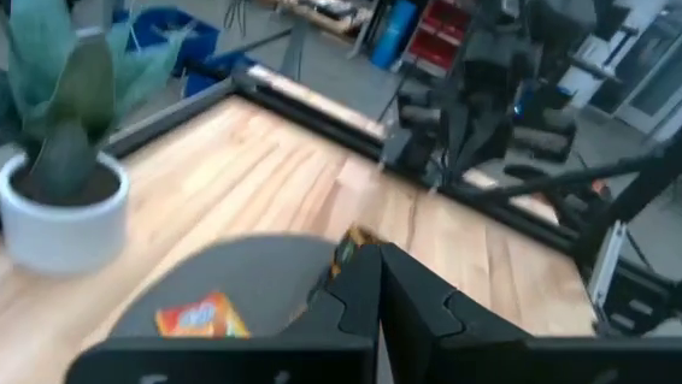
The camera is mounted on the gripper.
proximity winner the spot at pixel (301, 206) vs the spot at pixel (375, 199): the spot at pixel (301, 206)
the spot at pixel (669, 266) vs the spot at pixel (605, 235) closest: the spot at pixel (605, 235)
depth of the spot at pixel (501, 196): 717 mm
the spot at pixel (635, 214) farther than the spot at pixel (170, 365) by: 629 mm
the spot at pixel (635, 214) / the spot at pixel (301, 206) distance: 576 mm
true distance the spot at pixel (375, 199) to the spot at pixel (605, 235): 429 mm
